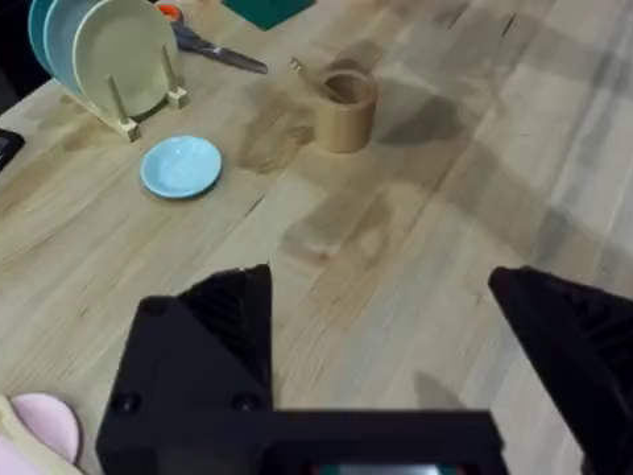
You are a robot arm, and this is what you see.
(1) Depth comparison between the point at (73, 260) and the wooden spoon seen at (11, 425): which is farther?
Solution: point at (73, 260)
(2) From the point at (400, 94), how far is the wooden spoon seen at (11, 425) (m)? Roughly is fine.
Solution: 0.48
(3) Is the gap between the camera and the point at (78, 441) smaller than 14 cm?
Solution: no
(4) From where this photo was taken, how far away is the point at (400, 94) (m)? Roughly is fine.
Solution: 0.54
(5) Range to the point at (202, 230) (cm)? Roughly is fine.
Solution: 43
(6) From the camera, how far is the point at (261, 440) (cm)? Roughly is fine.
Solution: 11
